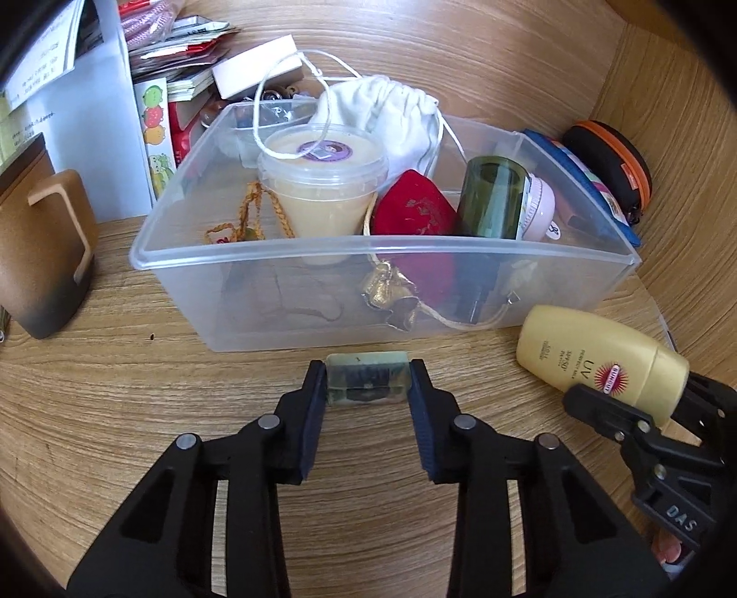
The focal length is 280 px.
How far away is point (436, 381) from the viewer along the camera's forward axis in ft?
0.453

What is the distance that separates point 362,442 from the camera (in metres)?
0.115

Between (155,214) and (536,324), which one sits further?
(536,324)

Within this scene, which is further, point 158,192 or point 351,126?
point 158,192

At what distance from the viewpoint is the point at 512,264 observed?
10.1 centimetres

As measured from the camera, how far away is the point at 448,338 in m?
0.155

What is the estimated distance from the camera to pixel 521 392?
0.459 feet

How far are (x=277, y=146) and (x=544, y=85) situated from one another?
38.0cm

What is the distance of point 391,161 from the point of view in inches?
5.98

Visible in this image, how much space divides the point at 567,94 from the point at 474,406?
44.2 cm

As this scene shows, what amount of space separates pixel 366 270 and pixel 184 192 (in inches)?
3.34

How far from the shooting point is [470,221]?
0.144 meters

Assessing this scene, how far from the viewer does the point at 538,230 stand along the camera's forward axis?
0.547 feet

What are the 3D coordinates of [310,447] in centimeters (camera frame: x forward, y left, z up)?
(7.8, 1.8, -4.7)

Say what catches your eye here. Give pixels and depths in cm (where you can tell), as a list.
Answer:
- desk (137, 414): 9.7 cm
- small greenish translucent block (367, 377): 11.4 cm
- clear plastic bin (286, 299)

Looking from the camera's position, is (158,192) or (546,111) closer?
(158,192)

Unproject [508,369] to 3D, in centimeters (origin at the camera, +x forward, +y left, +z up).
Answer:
(14.8, -8.2, -4.2)

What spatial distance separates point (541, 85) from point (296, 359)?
1.421 feet
